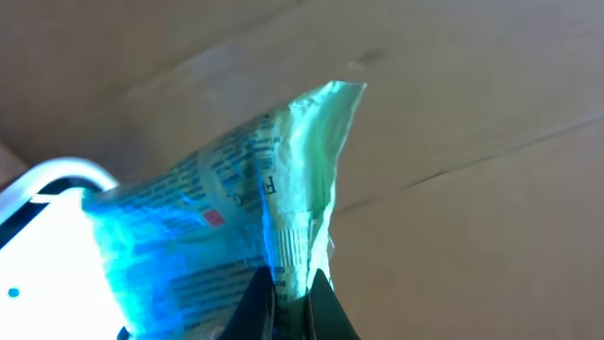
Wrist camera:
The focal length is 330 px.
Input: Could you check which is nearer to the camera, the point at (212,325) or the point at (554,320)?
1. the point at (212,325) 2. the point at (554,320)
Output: 1
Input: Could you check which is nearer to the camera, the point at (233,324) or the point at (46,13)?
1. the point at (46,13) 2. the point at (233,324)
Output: 2
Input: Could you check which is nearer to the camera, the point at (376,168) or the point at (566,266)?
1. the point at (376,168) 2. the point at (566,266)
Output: 1
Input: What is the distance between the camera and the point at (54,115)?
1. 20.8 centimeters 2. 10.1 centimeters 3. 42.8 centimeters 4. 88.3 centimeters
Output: 1
